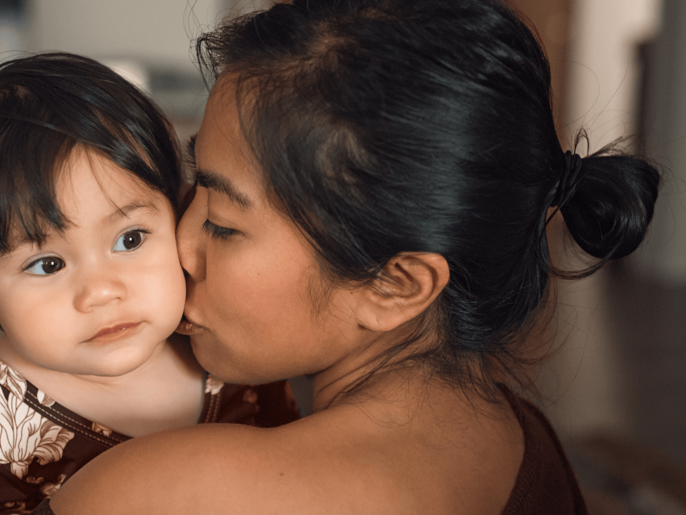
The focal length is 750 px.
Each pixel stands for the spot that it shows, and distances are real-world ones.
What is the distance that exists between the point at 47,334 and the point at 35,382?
11cm

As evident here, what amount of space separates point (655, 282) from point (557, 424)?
112 inches

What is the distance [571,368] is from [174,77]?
7.68 feet

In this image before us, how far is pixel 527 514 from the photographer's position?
752mm

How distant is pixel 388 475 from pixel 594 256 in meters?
0.38

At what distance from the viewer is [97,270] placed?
766mm

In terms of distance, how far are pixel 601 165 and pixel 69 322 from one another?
1.94 feet

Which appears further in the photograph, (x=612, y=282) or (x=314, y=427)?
(x=612, y=282)

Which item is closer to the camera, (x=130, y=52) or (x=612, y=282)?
(x=130, y=52)

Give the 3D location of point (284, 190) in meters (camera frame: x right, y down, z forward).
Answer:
(-0.05, -0.06, 0.67)

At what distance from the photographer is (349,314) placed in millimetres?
749

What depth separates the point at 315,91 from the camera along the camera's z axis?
663 mm

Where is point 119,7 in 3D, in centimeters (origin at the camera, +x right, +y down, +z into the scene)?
(-114, -127, 380)

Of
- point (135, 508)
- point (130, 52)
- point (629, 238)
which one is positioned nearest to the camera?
point (135, 508)

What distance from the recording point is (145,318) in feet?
2.58

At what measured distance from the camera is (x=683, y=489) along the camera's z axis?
6.15 ft

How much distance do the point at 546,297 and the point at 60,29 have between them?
3.43 meters

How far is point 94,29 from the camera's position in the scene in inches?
148

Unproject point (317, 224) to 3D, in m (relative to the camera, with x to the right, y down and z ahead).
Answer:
(-0.02, -0.03, 0.68)

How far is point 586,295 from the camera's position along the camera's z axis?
432 cm

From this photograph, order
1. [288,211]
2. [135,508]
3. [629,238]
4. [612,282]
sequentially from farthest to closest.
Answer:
[612,282]
[629,238]
[288,211]
[135,508]

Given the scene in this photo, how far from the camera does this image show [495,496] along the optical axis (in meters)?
0.73

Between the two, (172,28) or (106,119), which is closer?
(106,119)
